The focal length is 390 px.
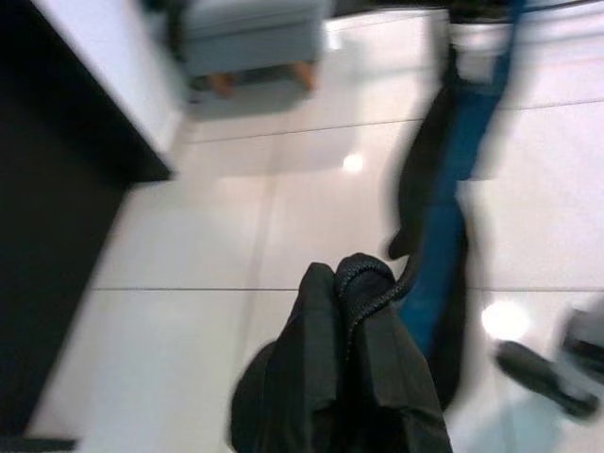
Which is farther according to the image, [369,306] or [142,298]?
[142,298]

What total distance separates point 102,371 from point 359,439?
976 mm

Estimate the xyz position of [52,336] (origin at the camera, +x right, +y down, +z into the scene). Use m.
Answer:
(-0.575, 0.261, 0.881)

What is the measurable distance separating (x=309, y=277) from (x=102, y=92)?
3.306 ft

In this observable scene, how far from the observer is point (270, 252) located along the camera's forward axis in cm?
96.2

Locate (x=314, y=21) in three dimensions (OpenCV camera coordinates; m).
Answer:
(0.034, -0.539, 1.019)

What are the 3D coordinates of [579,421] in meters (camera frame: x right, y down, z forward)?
(0.440, 0.314, 0.601)

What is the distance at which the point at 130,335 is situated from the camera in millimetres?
901

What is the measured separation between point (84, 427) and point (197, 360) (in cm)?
27.2

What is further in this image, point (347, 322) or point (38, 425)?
point (38, 425)

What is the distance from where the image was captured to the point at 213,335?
0.860 m

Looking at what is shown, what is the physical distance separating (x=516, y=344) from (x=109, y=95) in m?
1.035

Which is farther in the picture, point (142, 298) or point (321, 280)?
point (142, 298)

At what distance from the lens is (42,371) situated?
2.824 feet

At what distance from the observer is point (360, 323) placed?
0.072 m

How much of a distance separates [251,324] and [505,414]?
0.519 meters

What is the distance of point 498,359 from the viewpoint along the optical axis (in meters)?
0.692

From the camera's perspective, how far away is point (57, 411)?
2.763 feet

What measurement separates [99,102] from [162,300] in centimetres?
50.2

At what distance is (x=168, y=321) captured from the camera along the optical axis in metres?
0.902

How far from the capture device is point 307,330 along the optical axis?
7.1 cm
